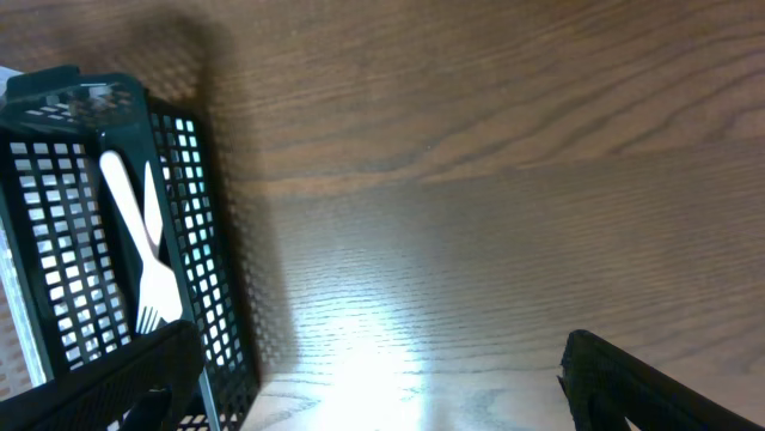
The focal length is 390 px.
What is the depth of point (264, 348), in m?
0.351
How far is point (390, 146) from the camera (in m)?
0.311
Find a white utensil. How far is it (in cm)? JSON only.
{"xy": [158, 289], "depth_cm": 33.5}
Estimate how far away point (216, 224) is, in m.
0.324
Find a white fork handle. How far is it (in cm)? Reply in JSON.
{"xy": [112, 167], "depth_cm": 33.5}
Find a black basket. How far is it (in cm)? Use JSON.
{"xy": [73, 115], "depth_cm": 29.0}
